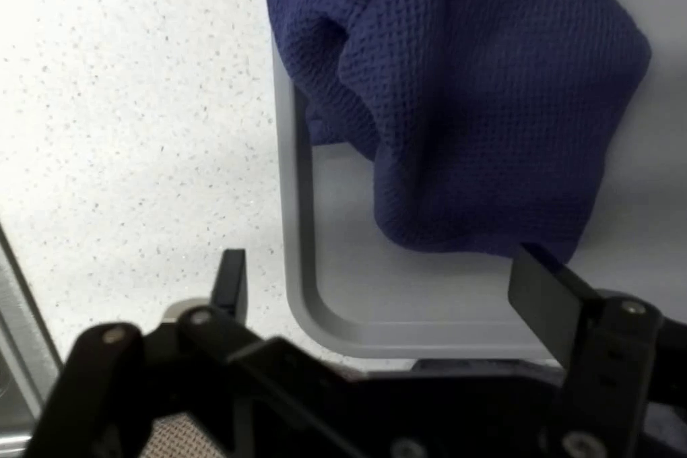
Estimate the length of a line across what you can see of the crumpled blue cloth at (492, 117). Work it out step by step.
Actual span ≈ 18.0 cm
Opposite edges: (306, 117), (622, 117)
Apparent span = 622 - 306 = 316 px
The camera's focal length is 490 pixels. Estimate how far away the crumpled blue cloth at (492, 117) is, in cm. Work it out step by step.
Distance from the camera = focal length × actual span / apparent span = 490 × 18.0 / 316 = 27.9 cm
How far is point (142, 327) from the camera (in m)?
0.376
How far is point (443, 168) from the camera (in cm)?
28.4
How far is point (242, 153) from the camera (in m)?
0.320
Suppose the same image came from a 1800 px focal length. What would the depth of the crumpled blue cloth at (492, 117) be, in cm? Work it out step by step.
Distance from the camera = focal length × actual span / apparent span = 1800 × 18.0 / 316 = 102.5 cm
